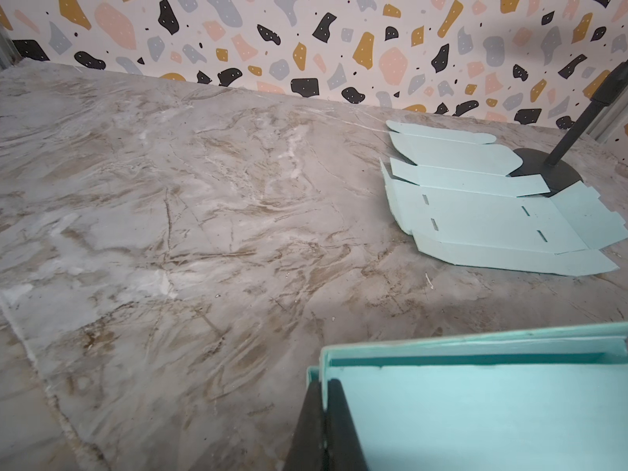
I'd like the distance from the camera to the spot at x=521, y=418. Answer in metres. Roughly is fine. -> 0.10
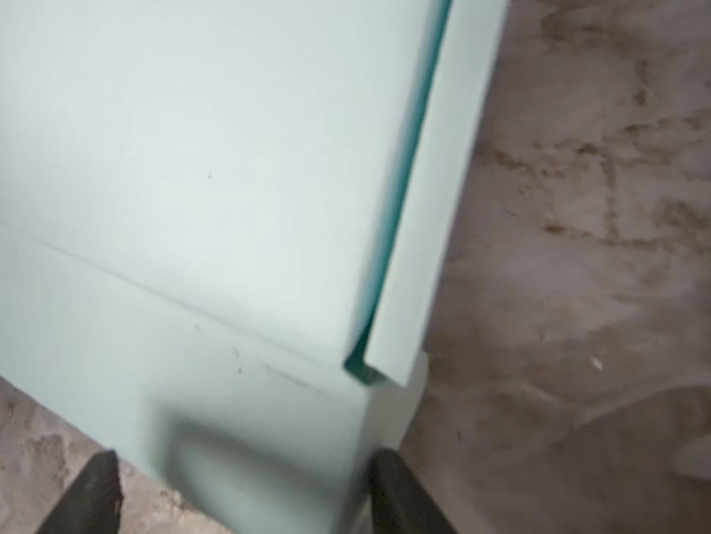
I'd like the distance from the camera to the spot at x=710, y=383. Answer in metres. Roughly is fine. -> 0.12
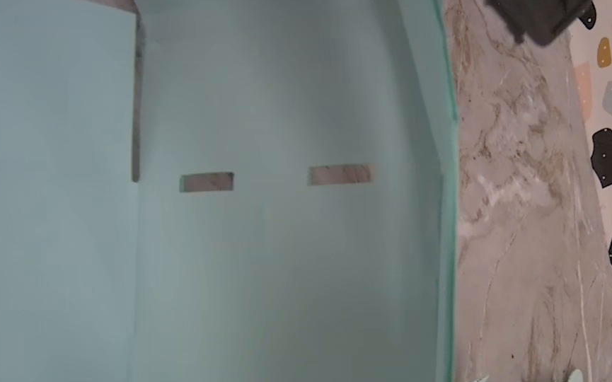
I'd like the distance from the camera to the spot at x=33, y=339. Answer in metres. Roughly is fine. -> 0.15
